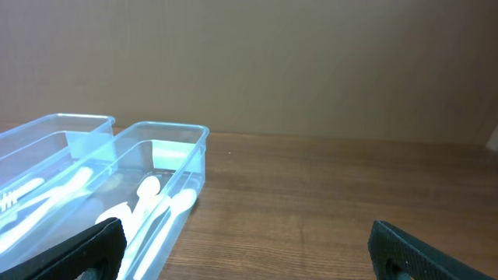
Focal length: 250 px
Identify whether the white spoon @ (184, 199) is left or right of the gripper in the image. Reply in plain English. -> For alignment with the white spoon @ (184, 199), the direction of travel is left.
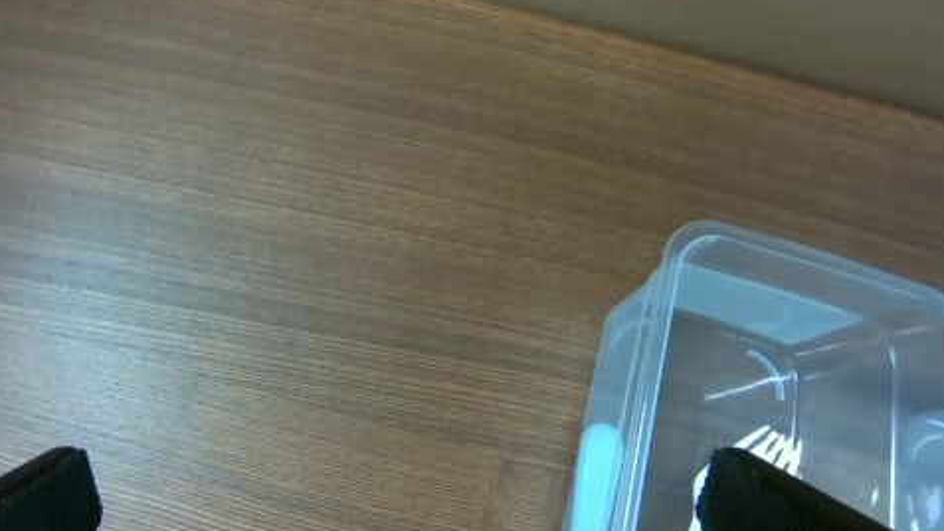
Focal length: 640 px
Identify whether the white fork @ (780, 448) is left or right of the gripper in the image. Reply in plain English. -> For alignment with the white fork @ (780, 448), the direction of travel is right.
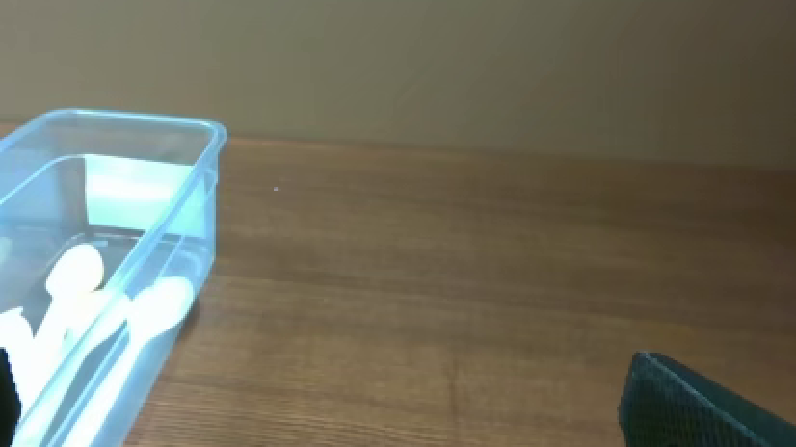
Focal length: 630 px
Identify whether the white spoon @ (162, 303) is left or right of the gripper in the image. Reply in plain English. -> For alignment with the white spoon @ (162, 303), the direction of travel is left.
